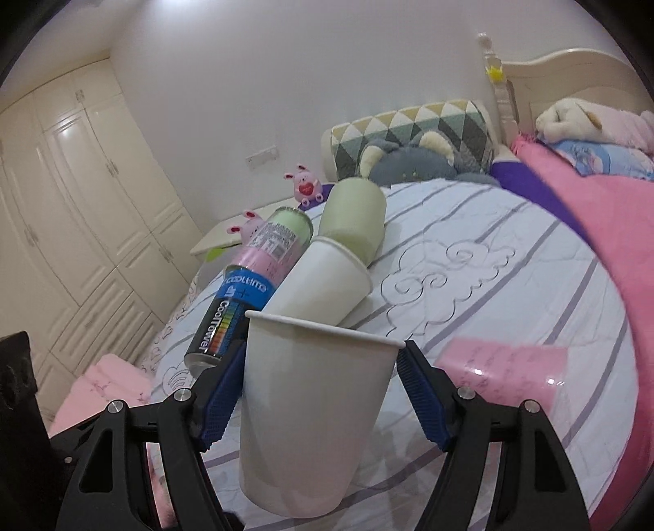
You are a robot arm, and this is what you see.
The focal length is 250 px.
the pink cup depth from viewpoint: 3.2 inches
measured distance the surface at (458, 379) to the surface at (291, 217): 11.1 inches
the surface at (263, 199) camera distance: 59.3 inches
